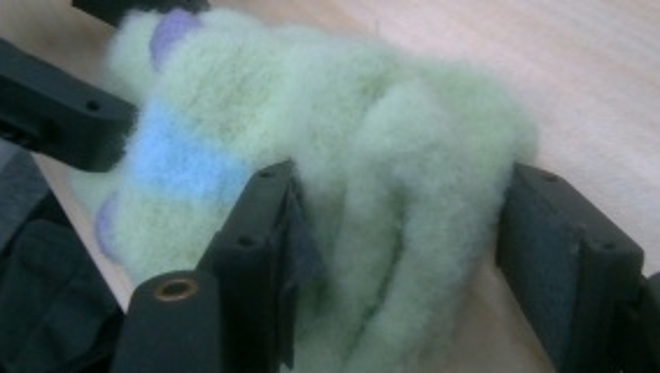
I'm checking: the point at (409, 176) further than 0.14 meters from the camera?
no
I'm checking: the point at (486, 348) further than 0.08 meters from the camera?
yes
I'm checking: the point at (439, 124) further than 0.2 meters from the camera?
no
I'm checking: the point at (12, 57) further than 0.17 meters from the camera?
no
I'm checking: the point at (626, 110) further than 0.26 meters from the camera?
no
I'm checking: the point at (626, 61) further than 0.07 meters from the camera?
yes
